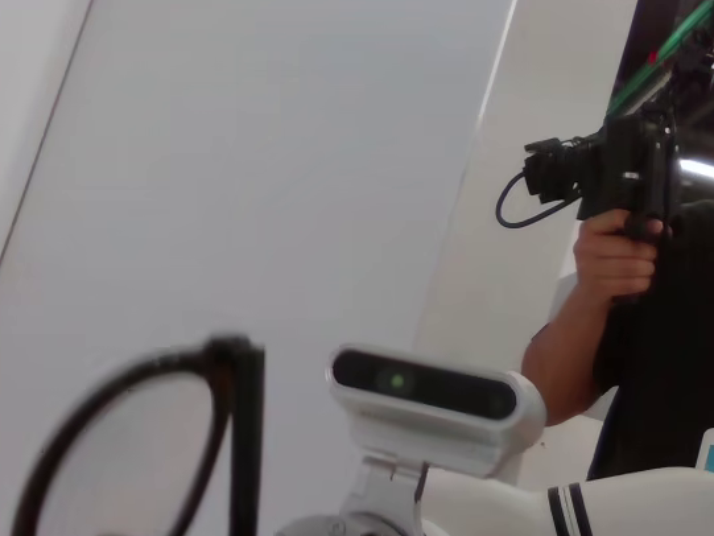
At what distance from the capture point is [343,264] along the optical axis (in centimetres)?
71.2

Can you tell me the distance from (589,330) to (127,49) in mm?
524

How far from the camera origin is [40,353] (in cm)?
69.9

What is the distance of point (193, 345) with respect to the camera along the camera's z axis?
0.70 m

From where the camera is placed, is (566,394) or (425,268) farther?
(566,394)

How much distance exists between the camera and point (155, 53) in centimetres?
74.1

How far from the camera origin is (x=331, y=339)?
70.1cm

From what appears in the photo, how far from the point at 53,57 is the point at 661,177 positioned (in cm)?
55.0

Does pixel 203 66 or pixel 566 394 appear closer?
pixel 203 66

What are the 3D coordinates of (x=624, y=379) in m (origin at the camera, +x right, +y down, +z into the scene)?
(0.276, 0.116, 0.843)

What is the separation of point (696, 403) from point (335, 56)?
0.47m

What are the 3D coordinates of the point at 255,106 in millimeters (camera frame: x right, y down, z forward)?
(-92, -147, 733)

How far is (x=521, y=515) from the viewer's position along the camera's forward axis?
1.659 feet

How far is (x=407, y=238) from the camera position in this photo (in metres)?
0.72

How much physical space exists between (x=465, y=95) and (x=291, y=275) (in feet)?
0.75

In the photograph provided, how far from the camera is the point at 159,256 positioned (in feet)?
2.33

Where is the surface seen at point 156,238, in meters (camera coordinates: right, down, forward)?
(-0.179, -0.027, 0.713)

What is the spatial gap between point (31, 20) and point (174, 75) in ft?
0.42

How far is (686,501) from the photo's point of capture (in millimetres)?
482

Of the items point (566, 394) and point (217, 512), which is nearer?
point (217, 512)

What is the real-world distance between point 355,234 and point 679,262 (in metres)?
0.34
